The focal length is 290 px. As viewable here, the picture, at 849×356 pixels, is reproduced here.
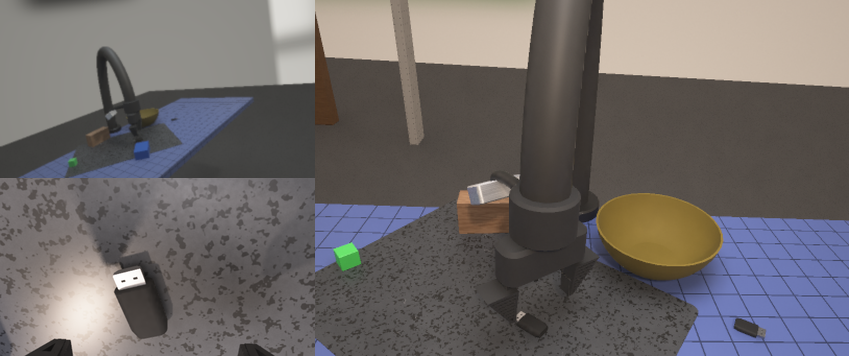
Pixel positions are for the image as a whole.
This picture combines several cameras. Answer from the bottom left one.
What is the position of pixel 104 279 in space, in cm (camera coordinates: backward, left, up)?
(-14.7, 2.7, -0.6)

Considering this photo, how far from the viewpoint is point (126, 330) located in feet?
0.54

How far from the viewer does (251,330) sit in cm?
15.9

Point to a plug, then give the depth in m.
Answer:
[140, 303], 0.141 m

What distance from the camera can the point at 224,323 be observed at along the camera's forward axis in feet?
0.52

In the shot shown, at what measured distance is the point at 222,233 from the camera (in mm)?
131

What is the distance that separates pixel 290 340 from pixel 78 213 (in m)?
0.13

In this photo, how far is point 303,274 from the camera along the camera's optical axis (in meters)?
0.14

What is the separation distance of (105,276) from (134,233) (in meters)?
0.03

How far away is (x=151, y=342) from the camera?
167 millimetres

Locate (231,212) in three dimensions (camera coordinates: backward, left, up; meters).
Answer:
(-0.126, -0.033, 0.024)

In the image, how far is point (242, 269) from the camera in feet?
0.46

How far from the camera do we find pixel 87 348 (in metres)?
0.17
